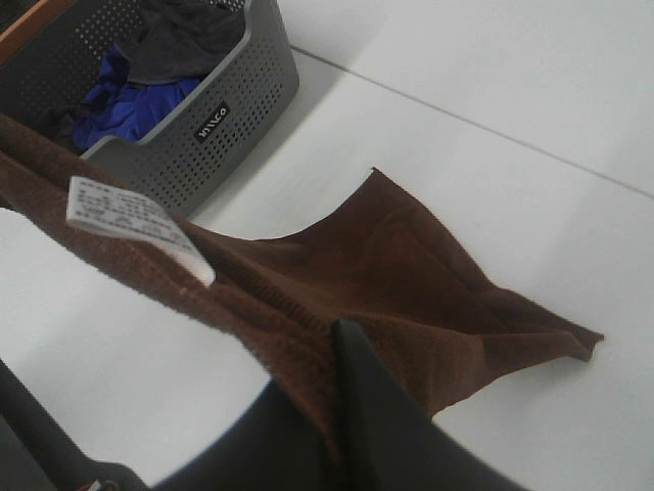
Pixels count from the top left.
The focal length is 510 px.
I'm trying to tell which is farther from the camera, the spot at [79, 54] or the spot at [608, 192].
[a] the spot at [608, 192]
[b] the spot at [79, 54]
[b] the spot at [79, 54]
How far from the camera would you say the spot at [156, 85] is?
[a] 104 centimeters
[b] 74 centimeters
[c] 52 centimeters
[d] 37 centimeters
[b] 74 centimeters
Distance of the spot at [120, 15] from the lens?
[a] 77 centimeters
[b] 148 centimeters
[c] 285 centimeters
[a] 77 centimeters
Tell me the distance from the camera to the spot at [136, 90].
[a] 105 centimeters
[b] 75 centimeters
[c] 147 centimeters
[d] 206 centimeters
[b] 75 centimeters
